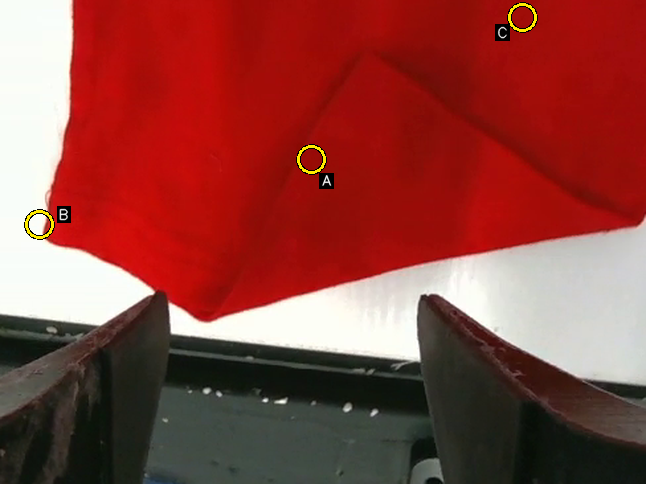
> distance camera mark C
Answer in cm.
14
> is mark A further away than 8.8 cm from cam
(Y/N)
Y
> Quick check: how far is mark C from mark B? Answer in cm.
16
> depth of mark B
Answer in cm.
20
